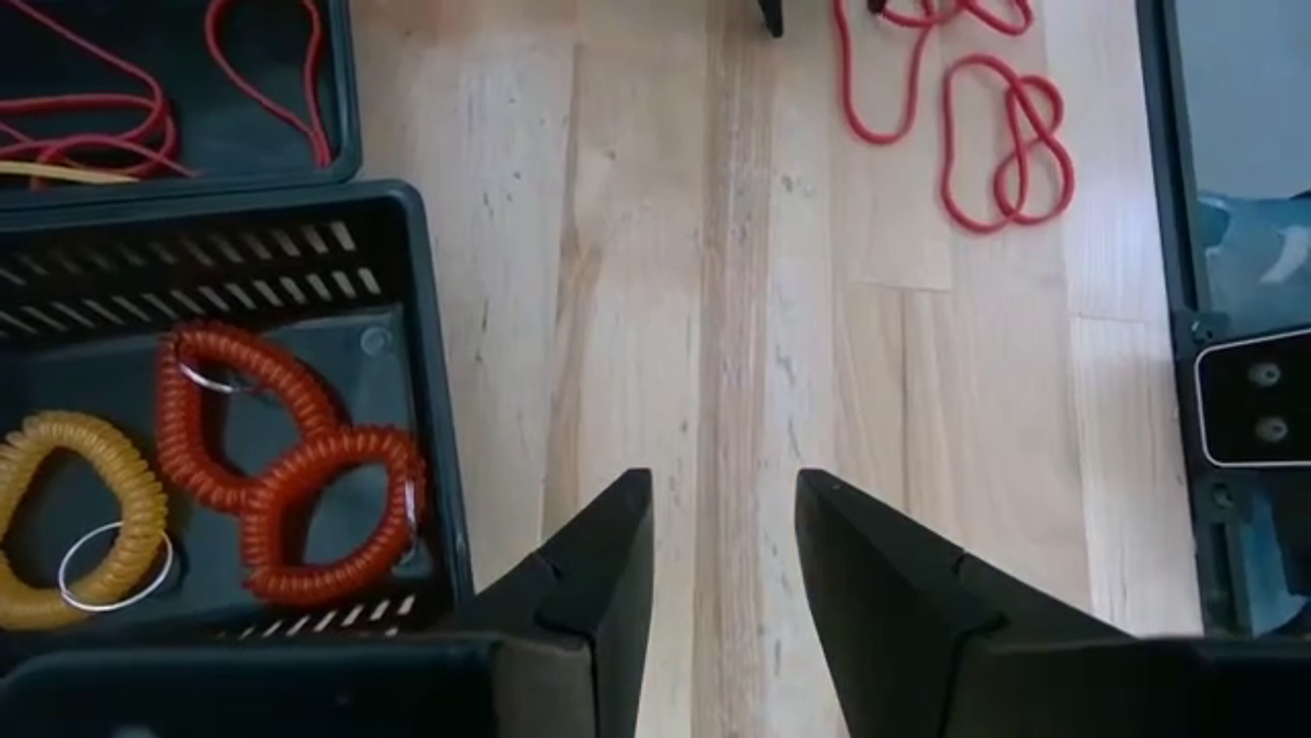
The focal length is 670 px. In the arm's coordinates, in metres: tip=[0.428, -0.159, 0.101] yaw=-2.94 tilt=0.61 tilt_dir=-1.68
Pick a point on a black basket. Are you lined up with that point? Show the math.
Black basket: at (298, 265)
Spot straight below the gripper: (629, 510)
Error right in the image ~ -0.094 m
Error up in the image ~ 0.063 m
Image right, in the arm's axes = (cos(yaw), sin(yaw)) = (cos(-2.94), sin(-2.94)) = (-0.980, -0.200)
Image up, in the arm's axes = (-sin(yaw), cos(yaw)) = (0.200, -0.980)
Move = error right * image right + error up * image up = -0.094 * (-0.980, -0.200) + 0.063 * (0.200, -0.980) = (0.105, -0.043) m
New position = tip + move = (0.428, -0.159) + (0.105, -0.043) = (0.533, -0.202) m
Length of the move = sqrt(0.105**2 + (-0.043)**2) = 0.113 m
Lined up (within 0.02 m)? 0.113 >= 0.02, so no
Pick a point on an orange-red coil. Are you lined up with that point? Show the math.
Orange-red coil: at (298, 585)
Spot straight below the gripper: (629, 510)
Error right in the image ~ -0.091 m
Error up in the image ~ -0.020 m
Image right, in the arm's axes = (cos(yaw), sin(yaw)) = (cos(-2.94), sin(-2.94)) = (-0.980, -0.200)
Image up, in the arm's axes = (-sin(yaw), cos(yaw)) = (0.200, -0.980)
Move = error right * image right + error up * image up = -0.091 * (-0.980, -0.200) + (-0.020) * (0.200, -0.980) = (0.085, 0.038) m
New position = tip + move = (0.428, -0.159) + (0.085, 0.038) = (0.513, -0.121) m
Length of the move = sqrt(0.085**2 + 0.038**2) = 0.093 m
Lined up (within 0.02 m)? 0.093 >= 0.02, so no
